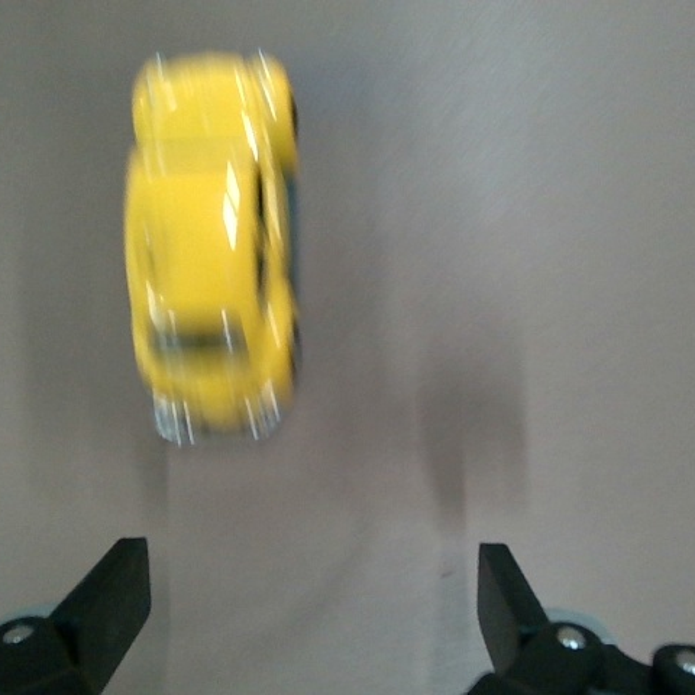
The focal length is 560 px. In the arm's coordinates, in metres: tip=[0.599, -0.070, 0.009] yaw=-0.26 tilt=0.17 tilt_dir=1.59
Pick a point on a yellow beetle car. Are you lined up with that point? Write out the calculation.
Yellow beetle car: at (210, 239)
Spot straight below the gripper: (321, 545)
Error right in the image ≈ -0.021 m
Error up in the image ≈ 0.084 m
Image right, in the arm's axes = (cos(yaw), sin(yaw)) = (cos(-0.26), sin(-0.26)) = (0.966, -0.257)
Image up, in the arm's axes = (-sin(yaw), cos(yaw)) = (0.257, 0.966)
Move = error right × image right + error up × image up = -0.021 × (0.966, -0.257) + 0.084 × (0.257, 0.966) = (0.001, 0.087) m
New position = tip + move = (0.599, -0.070) + (0.001, 0.087) = (0.600, 0.017) m
Length of the move = √(0.001² + 0.087²) = 0.087 m
Lined up (within 0.02 m)? 0.087 ≥ 0.02, so no
